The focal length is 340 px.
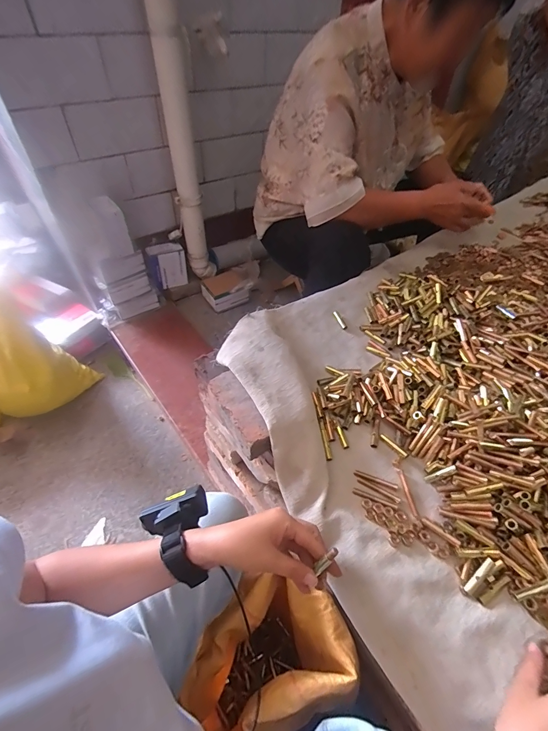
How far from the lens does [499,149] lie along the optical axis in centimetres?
137.0

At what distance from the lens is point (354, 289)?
717 mm

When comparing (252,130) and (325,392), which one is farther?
(252,130)

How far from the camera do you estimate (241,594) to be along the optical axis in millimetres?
513

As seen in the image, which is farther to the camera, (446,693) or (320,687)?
(320,687)

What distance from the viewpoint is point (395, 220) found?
2.623ft

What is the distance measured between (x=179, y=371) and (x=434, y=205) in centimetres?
88.8

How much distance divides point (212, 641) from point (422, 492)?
392 millimetres

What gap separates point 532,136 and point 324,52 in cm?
112.7

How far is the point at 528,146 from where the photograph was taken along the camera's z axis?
1.337 metres

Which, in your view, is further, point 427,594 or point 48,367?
point 48,367

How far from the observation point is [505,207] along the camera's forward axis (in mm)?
1048

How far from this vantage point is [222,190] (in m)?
1.310

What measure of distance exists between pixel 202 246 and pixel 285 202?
1.418ft

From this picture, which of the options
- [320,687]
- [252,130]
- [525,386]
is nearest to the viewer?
[320,687]

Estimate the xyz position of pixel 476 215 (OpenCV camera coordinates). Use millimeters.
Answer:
(475, -351, 802)

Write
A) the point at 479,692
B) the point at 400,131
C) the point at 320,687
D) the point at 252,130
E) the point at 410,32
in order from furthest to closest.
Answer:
1. the point at 252,130
2. the point at 400,131
3. the point at 410,32
4. the point at 320,687
5. the point at 479,692

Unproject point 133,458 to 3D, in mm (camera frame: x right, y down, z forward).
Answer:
(-432, 286, 1052)

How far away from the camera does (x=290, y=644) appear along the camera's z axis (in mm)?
766

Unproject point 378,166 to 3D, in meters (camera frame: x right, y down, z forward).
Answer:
(0.260, -0.496, 0.855)

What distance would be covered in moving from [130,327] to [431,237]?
3.302ft

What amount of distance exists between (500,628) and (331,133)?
0.853 meters

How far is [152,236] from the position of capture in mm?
1218
